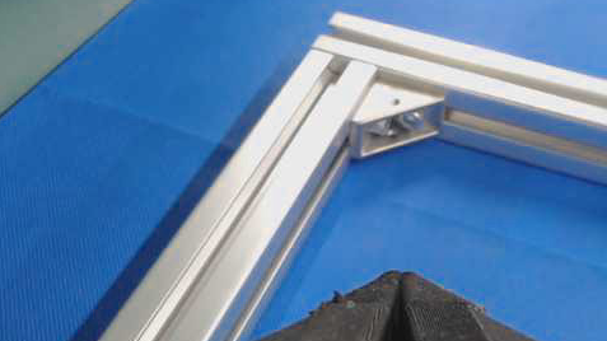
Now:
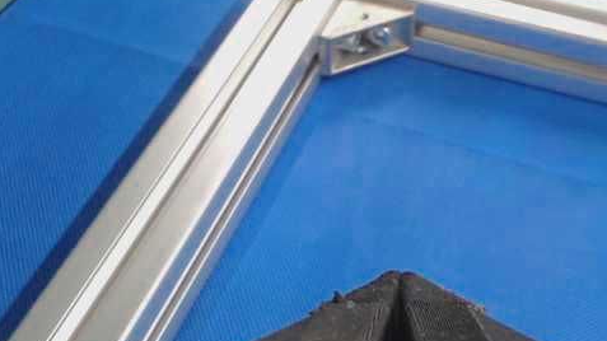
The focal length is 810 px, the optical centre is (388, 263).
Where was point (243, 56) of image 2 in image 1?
[276, 138]
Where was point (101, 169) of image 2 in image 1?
[132, 245]
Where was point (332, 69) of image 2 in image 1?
[362, 152]
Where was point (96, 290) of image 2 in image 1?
out of view
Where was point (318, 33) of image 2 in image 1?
[350, 117]
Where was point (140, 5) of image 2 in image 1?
[175, 83]
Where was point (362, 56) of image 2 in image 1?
[392, 139]
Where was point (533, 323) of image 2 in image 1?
out of view
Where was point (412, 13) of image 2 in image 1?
[443, 99]
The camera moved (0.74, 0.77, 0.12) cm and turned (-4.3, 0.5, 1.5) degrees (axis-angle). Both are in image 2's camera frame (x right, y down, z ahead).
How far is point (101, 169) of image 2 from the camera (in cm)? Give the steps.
In image 1: (132, 245)
Lens distortion: small
With the camera's turn undone = (132, 245) rotated by (4.3, -0.5, -1.5) degrees = (122, 191)
Shift in y = 191 - 169 = 22 px
Pixels from centre = 191 - 263 = -72 px
Depth = (focal length * move down - pixels from centre * move ahead) / shift = (810 * 0.77 - (-72) * 0.12) / 22 = (623.7 - (-8.64)) / 22 = 632.34 / 22 = 28.7 cm
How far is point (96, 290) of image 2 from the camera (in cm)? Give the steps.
In image 1: out of view, so can't triangulate
Depth by eye ≈ 23.9 cm
